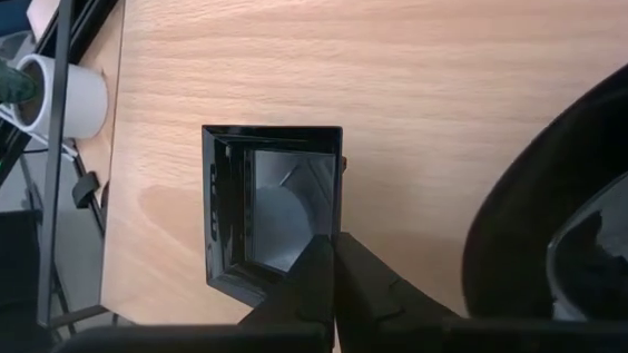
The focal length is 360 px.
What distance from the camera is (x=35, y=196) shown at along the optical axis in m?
2.108

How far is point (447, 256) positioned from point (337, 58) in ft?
0.269

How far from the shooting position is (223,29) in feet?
0.557

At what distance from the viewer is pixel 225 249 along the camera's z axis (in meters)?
0.134

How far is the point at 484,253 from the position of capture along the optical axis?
9.4 centimetres

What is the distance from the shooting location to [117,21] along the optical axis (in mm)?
455

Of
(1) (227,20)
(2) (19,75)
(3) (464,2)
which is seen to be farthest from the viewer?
(2) (19,75)

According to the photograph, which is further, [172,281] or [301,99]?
[172,281]

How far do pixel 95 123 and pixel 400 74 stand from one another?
1.487ft

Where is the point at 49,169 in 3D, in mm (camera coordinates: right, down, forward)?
(-137, -4, 180)

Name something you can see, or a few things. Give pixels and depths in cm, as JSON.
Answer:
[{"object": "small square black plate", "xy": [272, 202], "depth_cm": 13.0}]

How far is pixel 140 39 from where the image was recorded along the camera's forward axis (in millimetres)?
199

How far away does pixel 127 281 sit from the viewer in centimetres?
19.9

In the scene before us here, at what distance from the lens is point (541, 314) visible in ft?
0.328

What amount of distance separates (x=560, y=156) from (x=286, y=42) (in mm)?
107

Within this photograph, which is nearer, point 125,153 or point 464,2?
point 464,2

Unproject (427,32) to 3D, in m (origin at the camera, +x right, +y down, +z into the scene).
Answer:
(0.038, -0.048, 0.125)

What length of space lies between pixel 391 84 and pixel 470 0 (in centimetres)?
3.5
